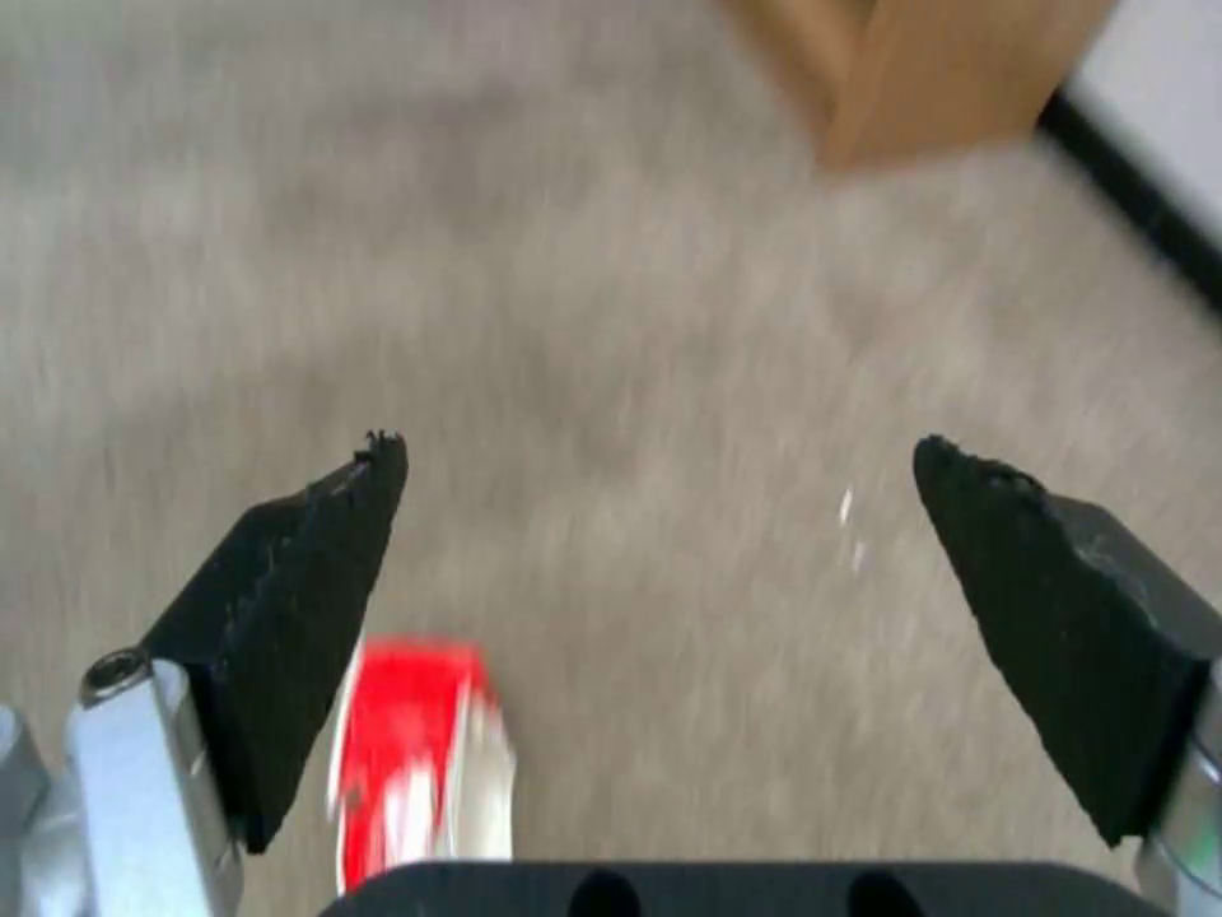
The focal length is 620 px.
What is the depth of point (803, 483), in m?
0.451
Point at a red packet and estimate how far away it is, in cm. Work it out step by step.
Pixel: (421, 755)
Edges: (330, 770), (510, 747)
Span in pixels = sqrt((510 - 330)^2 + (770 - 747)^2) = 181 px
Actual span ≈ 8.8 cm
Depth = focal length * actual span / span in pixels = 620 * 8.8 / 181 = 30.1 cm
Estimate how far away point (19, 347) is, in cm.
39.3
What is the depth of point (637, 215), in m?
0.553
